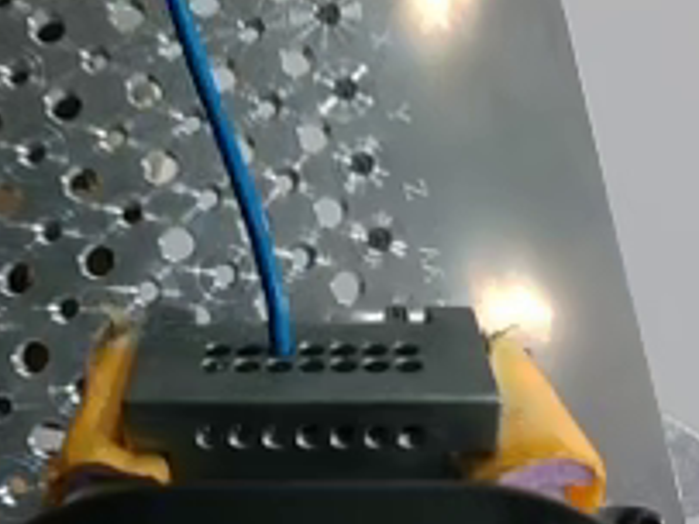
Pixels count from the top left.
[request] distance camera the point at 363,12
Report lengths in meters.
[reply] 0.267 meters
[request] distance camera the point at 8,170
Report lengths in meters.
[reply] 0.251 meters
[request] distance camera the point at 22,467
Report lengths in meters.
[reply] 0.248 meters
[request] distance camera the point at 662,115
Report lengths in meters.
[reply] 0.289 meters
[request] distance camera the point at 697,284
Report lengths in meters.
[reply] 0.292 meters
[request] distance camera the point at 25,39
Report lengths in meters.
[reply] 0.253 meters
